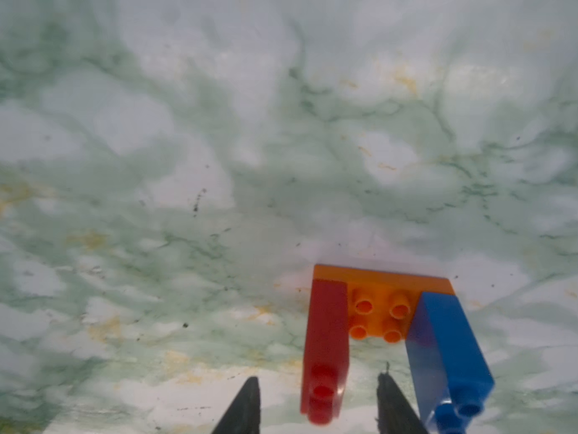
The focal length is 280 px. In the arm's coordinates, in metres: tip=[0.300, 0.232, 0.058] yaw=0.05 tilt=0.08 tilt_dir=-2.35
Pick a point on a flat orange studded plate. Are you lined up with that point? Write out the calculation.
Flat orange studded plate: pixel (379, 279)
Going straight down, the gripper lands at: (325, 392)
Gap right in the picture ≈ 0.023 m
Gap up in the picture ≈ 0.013 m
Picture right, in the arm's axes = (cos(yaw), sin(yaw)) = (cos(0.05), sin(0.05)) = (0.999, 0.050)
Picture up, in the arm's axes = (-sin(yaw), cos(yaw)) = (-0.050, 0.999)
Move = gap right · picture right + gap up · picture up = 0.023 · (0.999, 0.050) + 0.013 · (-0.050, 0.999) = (0.022, 0.014) m
Goal = tip + move = (0.300, 0.232) + (0.022, 0.014) = (0.322, 0.246) m
Distance to move = √(0.022² + 0.014²) = 0.026 m
Lined up (within 0.02 m)? 0.026 ≥ 0.02, so no
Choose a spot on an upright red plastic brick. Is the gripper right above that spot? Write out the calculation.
Upright red plastic brick: pixel (325, 335)
Going straight down, the gripper lands at: (325, 392)
Gap right in the picture ≈ 0.000 m
Gap up in the picture ≈ 0.010 m
Picture right, in the arm's axes = (cos(yaw), sin(yaw)) = (cos(0.05), sin(0.05)) = (0.999, 0.050)
Picture up, in the arm's axes = (-sin(yaw), cos(yaw)) = (-0.050, 0.999)
Move = gap right · picture right + gap up · picture up = 0.000 · (0.999, 0.050) + 0.010 · (-0.050, 0.999) = (-0.001, 0.010) m
Goal = tip + move = (0.300, 0.232) + (-0.001, 0.010) = (0.299, 0.242) m
Distance to move = √((-0.001)² + 0.010²) = 0.010 m
Lined up (within 0.02 m)? 0.010 < 0.02, so yes
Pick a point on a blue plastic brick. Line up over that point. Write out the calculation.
Blue plastic brick: pixel (447, 348)
Going straight down, the gripper lands at: (325, 392)
Gap right in the picture ≈ 0.041 m
Gap up in the picture ≈ 0.009 m
Picture right, in the arm's axes = (cos(yaw), sin(yaw)) = (cos(0.05), sin(0.05)) = (0.999, 0.050)
Picture up, in the arm's axes = (-sin(yaw), cos(yaw)) = (-0.050, 0.999)
Move = gap right · picture right + gap up · picture up = 0.041 · (0.999, 0.050) + 0.009 · (-0.050, 0.999) = (0.041, 0.011) m
Goal = tip + move = (0.300, 0.232) + (0.041, 0.011) = (0.341, 0.243) m
Distance to move = √(0.041² + 0.011²) = 0.042 m
Lined up before the move (within 0.02 m)? 0.042 ≥ 0.02, so no
